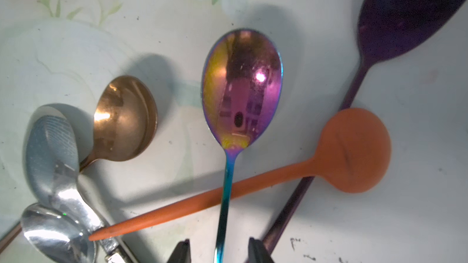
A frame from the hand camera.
Query: Can you confirm the jaws are lined up with the copper spoon at x=125, y=119 to within 3 centimeters? Answer yes or no.
Result: No.
Query: Can you confirm the jaws are lined up with the orange spoon at x=354, y=149 to within 4 centimeters? Answer yes or no.
Result: No.
Query: Tell me how to nudge the arm so it's aiming right at the rainbow spoon at x=240, y=90. Reply in plain English.
Result: The move is 1.3 centimeters right and 6.1 centimeters up.
Query: how far forward must the claw go to be level with the orange spoon at x=354, y=149
Reply in plain English.
Result: Looks like 2.6 centimeters.
Query: How much approach distance remains between the fingertips and the copper spoon at x=125, y=119? Reply in plain English.
Result: Looks like 3.9 centimeters.
Query: Measure how far the purple spoon at x=417, y=4 sits above or below the gripper's centerline in the wrist view. Reply in plain English.
Result: The purple spoon at x=417, y=4 is 9.7 centimeters up.
Query: How far does the hand have to reach forward to get level with the purple spoon at x=417, y=4? Reply in plain English.
Result: The purple spoon at x=417, y=4 is 4.8 centimeters ahead.
